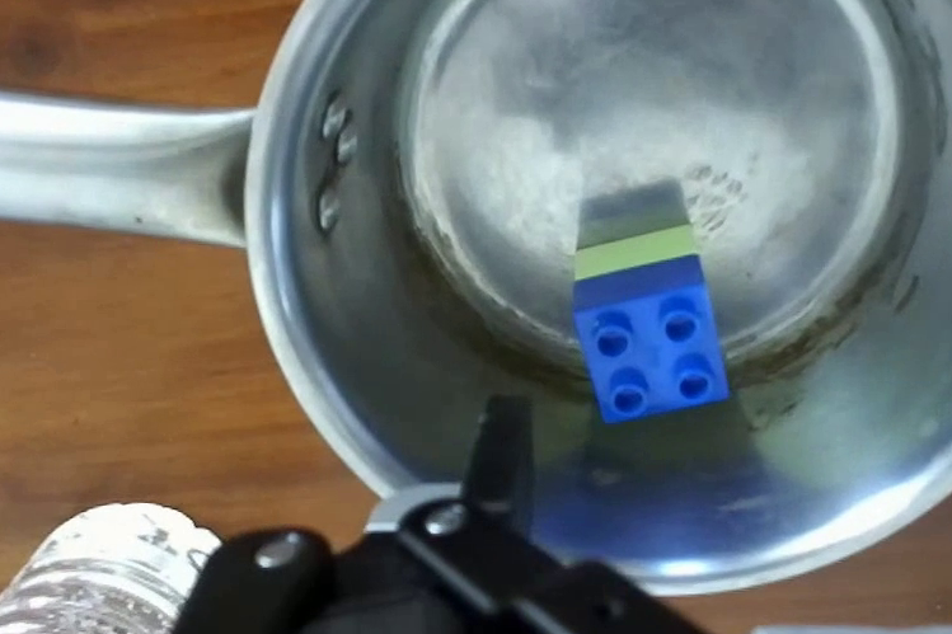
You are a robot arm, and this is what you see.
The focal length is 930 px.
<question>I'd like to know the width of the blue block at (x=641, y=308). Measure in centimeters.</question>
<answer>3.0 cm or so.</answer>
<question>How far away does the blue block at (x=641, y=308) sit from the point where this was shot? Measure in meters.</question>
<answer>Roughly 0.205 m.</answer>
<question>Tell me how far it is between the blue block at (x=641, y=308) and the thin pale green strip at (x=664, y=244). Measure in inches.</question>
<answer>That's roughly 1.1 in.</answer>
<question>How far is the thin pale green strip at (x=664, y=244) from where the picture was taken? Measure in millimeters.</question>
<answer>I'd say 227 mm.</answer>
